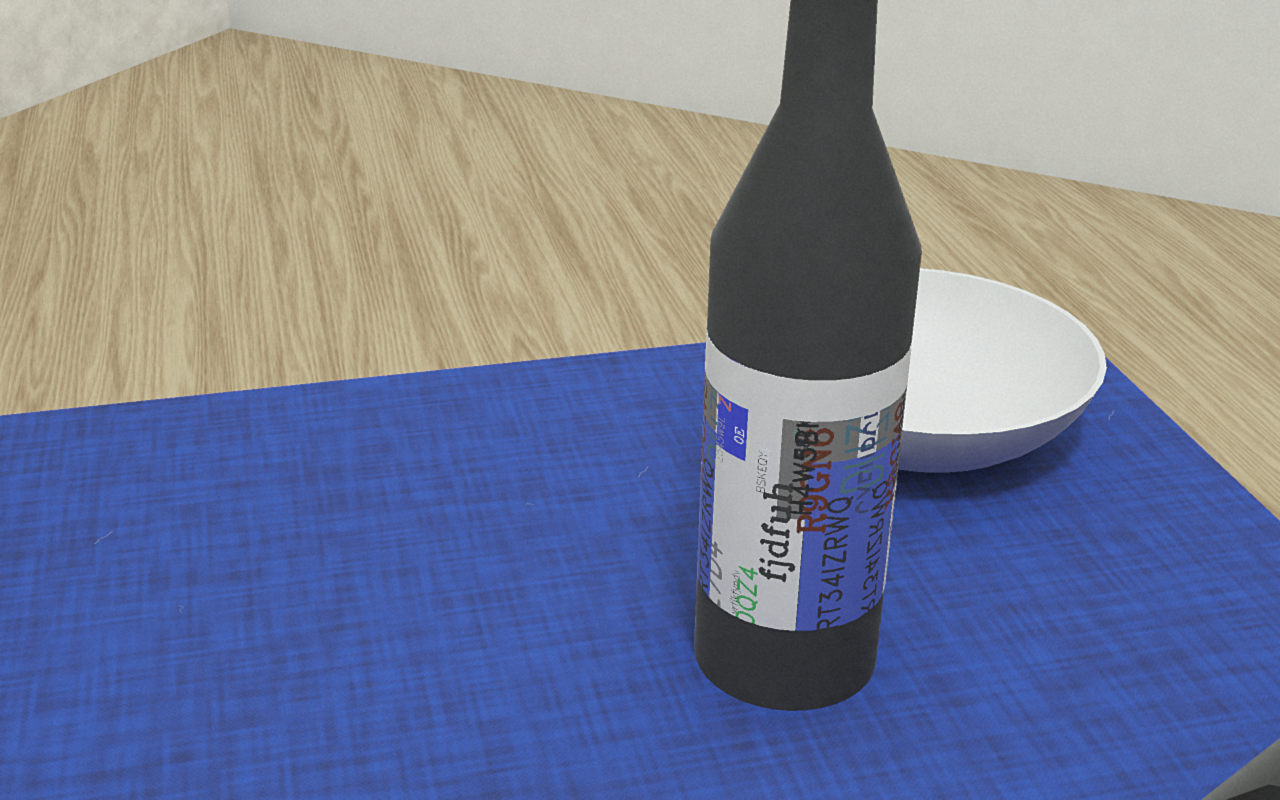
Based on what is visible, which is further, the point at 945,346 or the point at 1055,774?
the point at 945,346

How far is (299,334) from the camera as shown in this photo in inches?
94.27

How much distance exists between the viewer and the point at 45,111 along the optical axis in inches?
126.88

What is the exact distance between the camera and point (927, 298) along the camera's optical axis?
0.884 metres

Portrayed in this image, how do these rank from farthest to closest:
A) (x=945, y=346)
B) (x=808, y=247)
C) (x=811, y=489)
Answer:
(x=945, y=346) → (x=811, y=489) → (x=808, y=247)

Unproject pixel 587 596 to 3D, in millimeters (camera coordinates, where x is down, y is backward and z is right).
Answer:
(86, -701, -23)

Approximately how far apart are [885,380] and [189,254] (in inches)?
88.01

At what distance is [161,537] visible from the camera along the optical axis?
28.94 inches

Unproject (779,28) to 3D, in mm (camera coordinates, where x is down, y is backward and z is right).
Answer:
(-722, -3116, 271)

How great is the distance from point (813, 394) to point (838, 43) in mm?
122

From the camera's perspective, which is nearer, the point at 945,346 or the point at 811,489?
the point at 811,489

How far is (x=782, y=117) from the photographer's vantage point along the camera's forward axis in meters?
0.548

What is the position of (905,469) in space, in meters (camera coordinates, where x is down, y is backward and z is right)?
(0.033, -0.769, 0.128)

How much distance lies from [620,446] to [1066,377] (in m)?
0.232

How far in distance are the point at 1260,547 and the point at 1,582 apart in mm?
569

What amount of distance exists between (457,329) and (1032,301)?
1.635m

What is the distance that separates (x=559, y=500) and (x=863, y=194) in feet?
0.908

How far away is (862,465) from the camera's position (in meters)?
0.586

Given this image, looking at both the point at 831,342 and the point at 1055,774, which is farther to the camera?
the point at 1055,774

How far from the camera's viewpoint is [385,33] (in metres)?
3.542

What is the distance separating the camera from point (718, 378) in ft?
1.924

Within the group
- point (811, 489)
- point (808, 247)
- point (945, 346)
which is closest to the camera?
point (808, 247)

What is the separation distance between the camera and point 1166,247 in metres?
2.722
